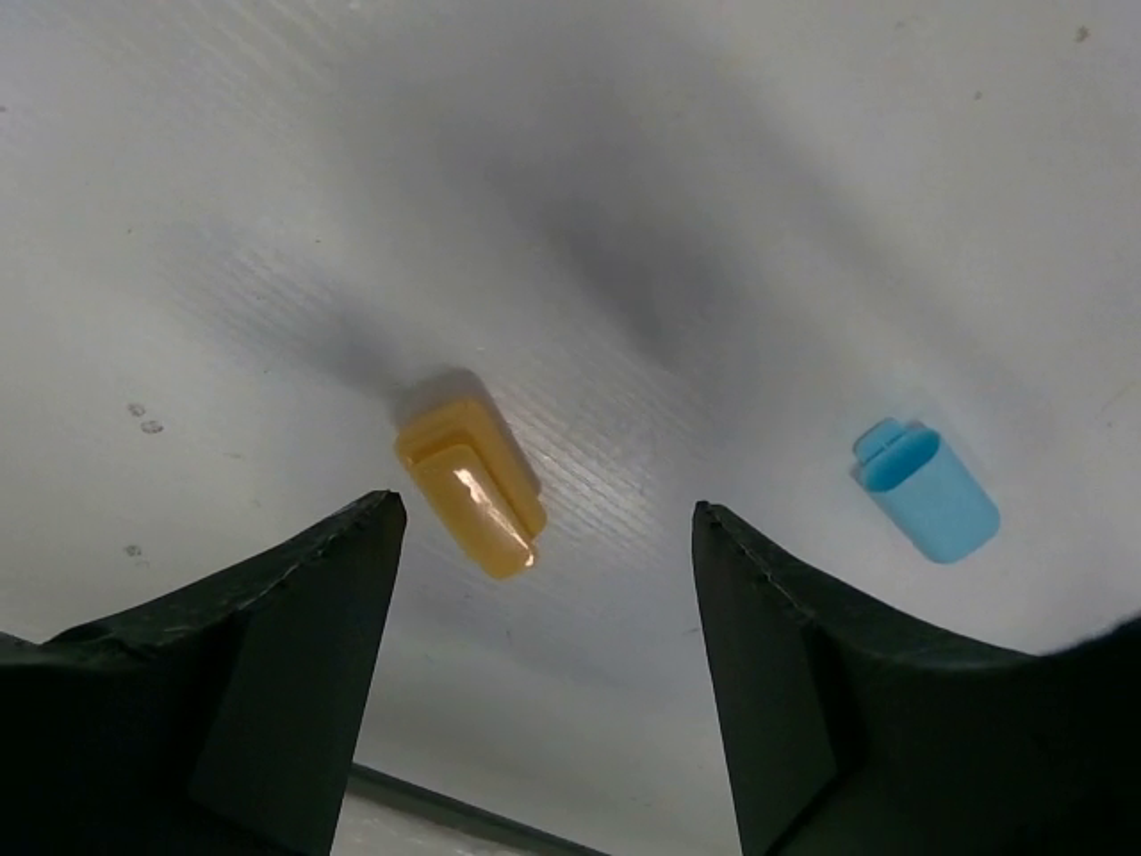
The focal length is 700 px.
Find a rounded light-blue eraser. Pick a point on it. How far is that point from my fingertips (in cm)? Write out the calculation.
Where the fingertips would meet: at (541, 512), depth ≈ 14.9 cm
Rounded light-blue eraser: at (913, 473), depth ≈ 18.3 cm
Ahead = object depth - fingertip depth = 18.3 - 14.9 = 3.4 cm
Right of the fingertips ≈ 9.6 cm
Down from the fingertips ≈ -0.6 cm
Straight-line distance = √(ahead² + right² + down²) = √(3.4² + 9.6² + (-0.6)²) = 10.2 cm
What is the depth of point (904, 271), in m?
0.169
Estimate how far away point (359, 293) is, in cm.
15.5
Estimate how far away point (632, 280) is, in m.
0.162
